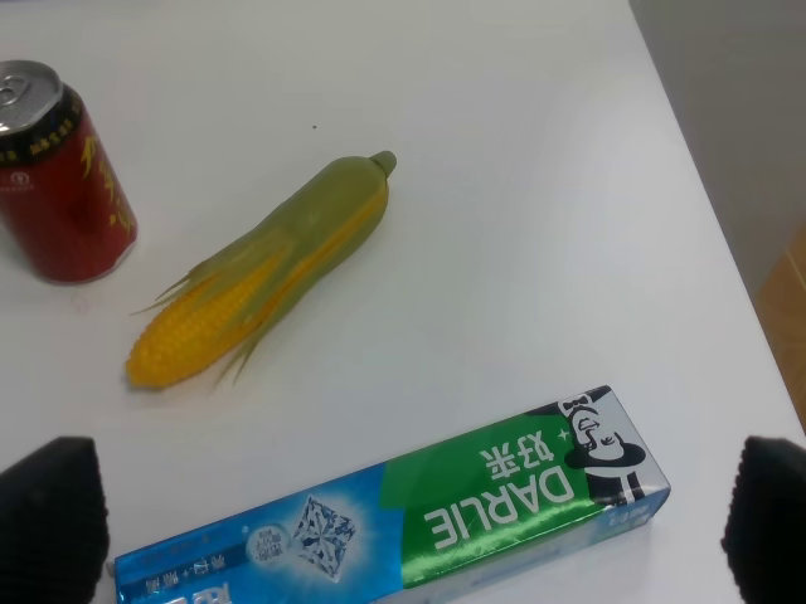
**What left-right shift would put the TCP in line with the corn (cm)? Positive means right.**
-7.4

**Advance the TCP 40 centimeters along its approach direction: would it remain short of the corn? Reply YES or NO.**
NO

